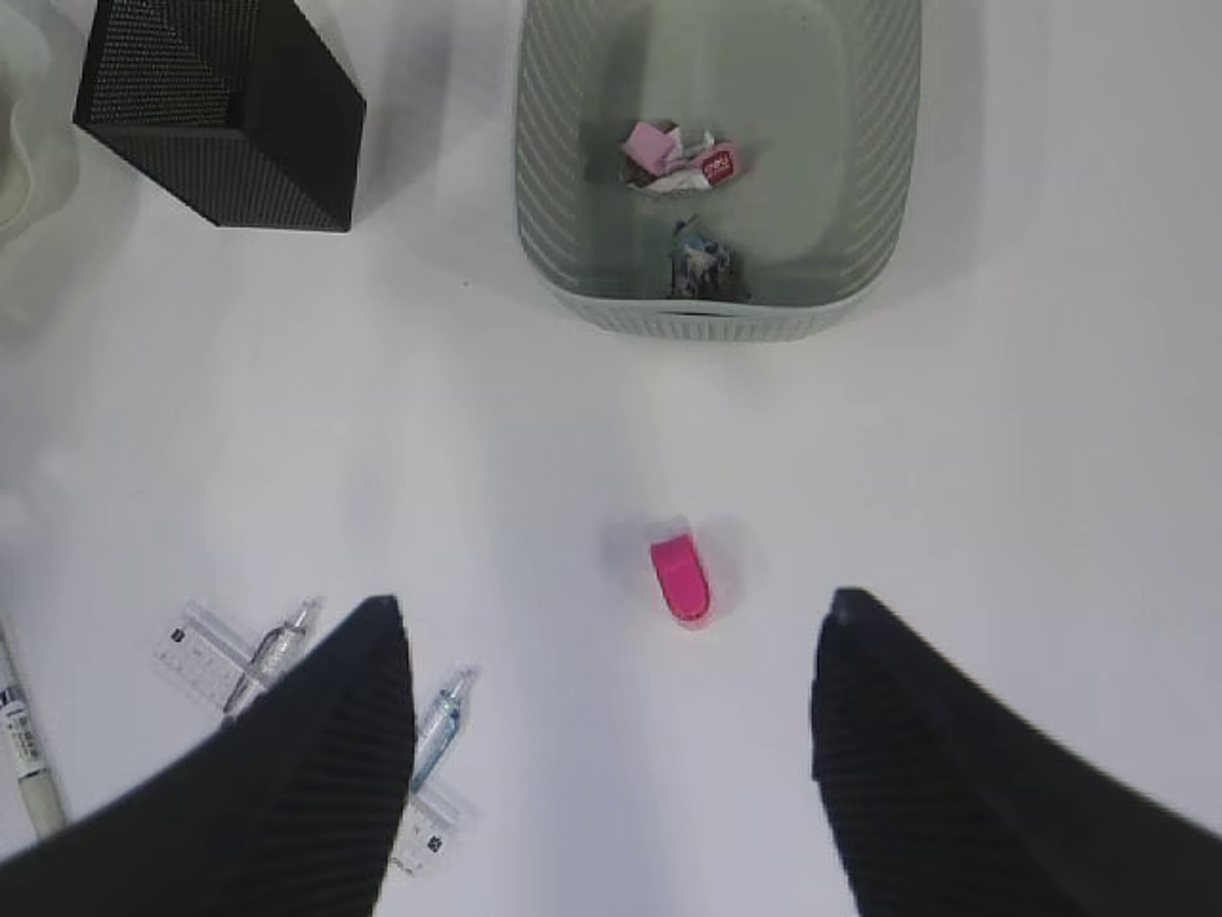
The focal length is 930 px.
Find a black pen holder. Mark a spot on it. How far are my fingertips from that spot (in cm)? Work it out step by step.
Where the fingertips would meet: at (605, 618), depth ~ 12.1 cm
Black pen holder: at (220, 106), depth ~ 47.2 cm
Forward = object depth - fingertip depth = 47.2 - 12.1 = 35.1 cm
Right of the fingertips ~ -19.6 cm
Down from the fingertips ~ -18.3 cm
Straight-line distance = sqrt(forward**2 + right**2 + down**2) = sqrt(35.1**2 + (-19.6)**2 + (-18.3)**2) = 44.2 cm
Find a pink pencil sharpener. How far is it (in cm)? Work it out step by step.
Pixel: (682, 579)
Edge pixels: (669, 537), (696, 623)
Span in the image = sqrt((696 - 669)**2 + (623 - 537)**2) = 90 px
Real span ~ 3.9 cm
Distance = focal length * real span / span in the image = 930 * 3.9 / 90 = 40.3 cm
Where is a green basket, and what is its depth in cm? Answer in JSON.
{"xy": [556, 230], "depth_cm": 42.7}
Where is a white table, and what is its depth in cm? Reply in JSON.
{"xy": [1070, 480], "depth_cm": 40.9}
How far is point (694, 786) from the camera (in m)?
0.40
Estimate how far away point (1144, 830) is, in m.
0.07
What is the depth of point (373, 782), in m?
0.10
